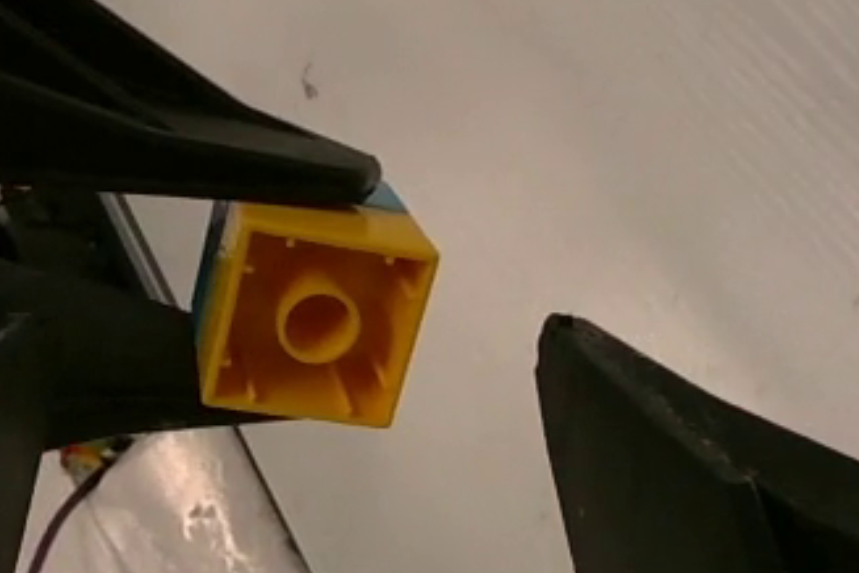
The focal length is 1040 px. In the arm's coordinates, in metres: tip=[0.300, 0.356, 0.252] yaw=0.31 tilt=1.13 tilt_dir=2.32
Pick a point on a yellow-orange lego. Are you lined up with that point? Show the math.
Yellow-orange lego: pixel (313, 298)
Where the gripper would land if it went straight down: (386, 331)
Error right in the image ~ -0.009 m
Error up in the image ~ 0.005 m
Image right, in the arm's axes = (cos(yaw), sin(yaw)) = (cos(0.31), sin(0.31)) = (0.952, 0.305)
Image up, in the arm's axes = (-sin(yaw), cos(yaw)) = (-0.305, 0.952)
Move = error right * image right + error up * image up = -0.009 * (0.952, 0.305) + 0.005 * (-0.305, 0.952) = (-0.010, 0.002) m
New position = tip + move = (0.300, 0.356) + (-0.010, 0.002) = (0.290, 0.358) m
Distance to move = sqrt((-0.010)**2 + 0.002**2) = 0.010 m
Lined up (within 0.02 m)? 0.010 < 0.02, so yes
